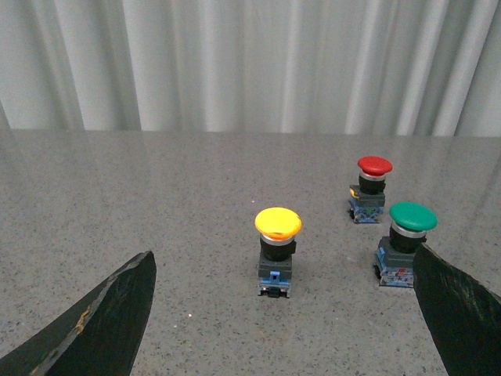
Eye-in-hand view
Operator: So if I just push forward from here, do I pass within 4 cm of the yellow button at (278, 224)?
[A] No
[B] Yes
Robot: A
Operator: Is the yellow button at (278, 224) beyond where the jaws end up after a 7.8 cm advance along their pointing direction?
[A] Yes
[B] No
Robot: A
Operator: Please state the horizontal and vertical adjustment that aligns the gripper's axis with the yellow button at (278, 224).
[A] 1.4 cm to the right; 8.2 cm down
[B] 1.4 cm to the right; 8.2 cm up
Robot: A
